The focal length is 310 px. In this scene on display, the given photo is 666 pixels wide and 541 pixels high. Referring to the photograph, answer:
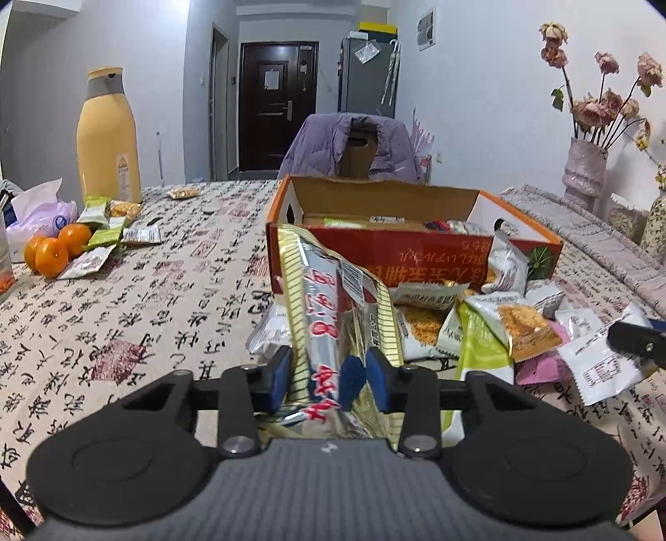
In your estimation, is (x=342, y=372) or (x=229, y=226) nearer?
(x=342, y=372)

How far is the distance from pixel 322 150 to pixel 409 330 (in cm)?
111.3

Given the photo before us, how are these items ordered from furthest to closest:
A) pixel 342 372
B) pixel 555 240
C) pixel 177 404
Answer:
pixel 555 240 → pixel 342 372 → pixel 177 404

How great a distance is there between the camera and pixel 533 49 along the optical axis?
0.799m

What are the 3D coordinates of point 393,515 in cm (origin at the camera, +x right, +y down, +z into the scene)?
(1.0, 3.9, 3.9)

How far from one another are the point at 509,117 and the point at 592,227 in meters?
0.807

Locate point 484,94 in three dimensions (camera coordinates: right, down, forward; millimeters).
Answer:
(785, -937, 1251)

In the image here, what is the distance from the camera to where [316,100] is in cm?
411.5

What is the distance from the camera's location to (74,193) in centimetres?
227.2

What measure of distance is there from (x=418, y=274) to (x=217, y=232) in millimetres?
288

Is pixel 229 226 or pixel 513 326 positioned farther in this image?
pixel 229 226

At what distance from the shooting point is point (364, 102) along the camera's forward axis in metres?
2.734

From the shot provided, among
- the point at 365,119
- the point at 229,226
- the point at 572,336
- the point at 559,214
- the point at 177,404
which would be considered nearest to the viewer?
the point at 177,404

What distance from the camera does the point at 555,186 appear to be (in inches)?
34.59

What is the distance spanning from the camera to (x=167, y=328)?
23.7 cm

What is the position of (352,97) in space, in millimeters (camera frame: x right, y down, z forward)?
(212, -1783, 2706)

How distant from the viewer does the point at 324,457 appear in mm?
55

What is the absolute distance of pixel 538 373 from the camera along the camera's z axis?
186mm

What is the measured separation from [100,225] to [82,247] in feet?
0.204

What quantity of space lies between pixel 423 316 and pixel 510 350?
8.3 cm

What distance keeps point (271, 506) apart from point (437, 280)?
280 millimetres

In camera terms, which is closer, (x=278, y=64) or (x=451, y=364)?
(x=451, y=364)

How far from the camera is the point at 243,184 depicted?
2.271 ft
